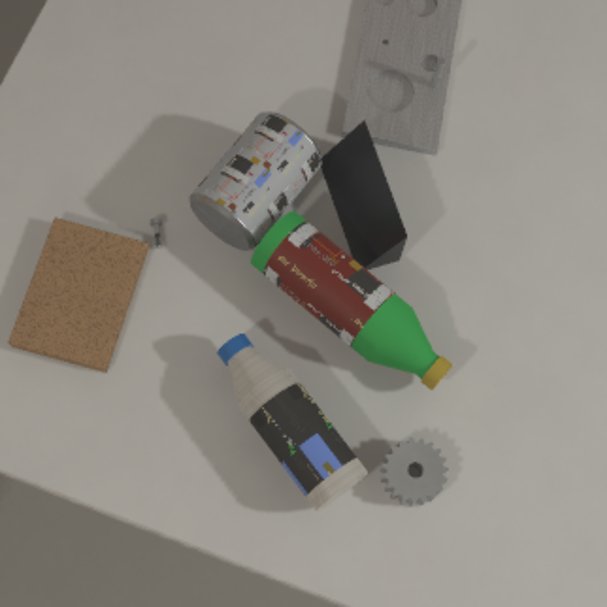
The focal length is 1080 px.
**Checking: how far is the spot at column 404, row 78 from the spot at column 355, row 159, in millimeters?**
Approx. 123 millimetres.

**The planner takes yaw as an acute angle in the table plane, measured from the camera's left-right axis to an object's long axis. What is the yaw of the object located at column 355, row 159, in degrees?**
Approx. 72 degrees.

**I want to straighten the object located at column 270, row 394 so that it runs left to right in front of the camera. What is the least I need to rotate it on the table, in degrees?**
Approx. 54 degrees.

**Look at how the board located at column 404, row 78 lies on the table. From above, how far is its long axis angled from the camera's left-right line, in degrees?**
Approx. 80 degrees.

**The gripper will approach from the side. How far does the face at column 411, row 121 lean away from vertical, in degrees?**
Approx. 89 degrees.

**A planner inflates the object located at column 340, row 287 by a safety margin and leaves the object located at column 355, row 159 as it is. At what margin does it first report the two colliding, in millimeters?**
Approx. 16 millimetres.

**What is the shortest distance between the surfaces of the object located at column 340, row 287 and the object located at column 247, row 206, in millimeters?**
Approx. 6 millimetres.

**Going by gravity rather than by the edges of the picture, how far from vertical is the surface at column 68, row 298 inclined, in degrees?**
Approx. 90 degrees.

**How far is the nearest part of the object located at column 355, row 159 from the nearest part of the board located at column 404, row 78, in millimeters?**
Approx. 9 millimetres.

